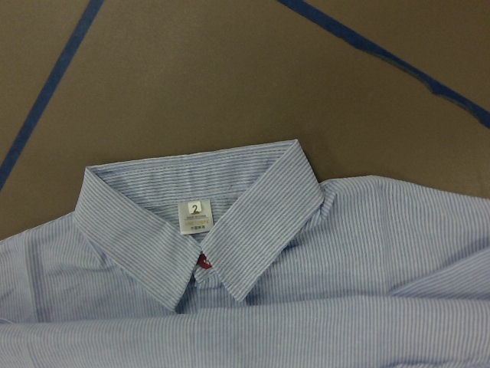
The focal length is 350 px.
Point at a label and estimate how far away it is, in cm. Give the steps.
Position in the image: (194, 212)
Endpoints: (179, 219), (211, 214)
Size in pixels = √((211 − 179)² + (219 − 214)²) = 32 px
True size ≈ 2.5 cm
Depth = focal length × true size / size in pixels = 350 × 2.5 / 32 = 27.3 cm
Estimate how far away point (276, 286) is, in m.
0.269
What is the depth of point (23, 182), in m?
0.284
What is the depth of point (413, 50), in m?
0.258
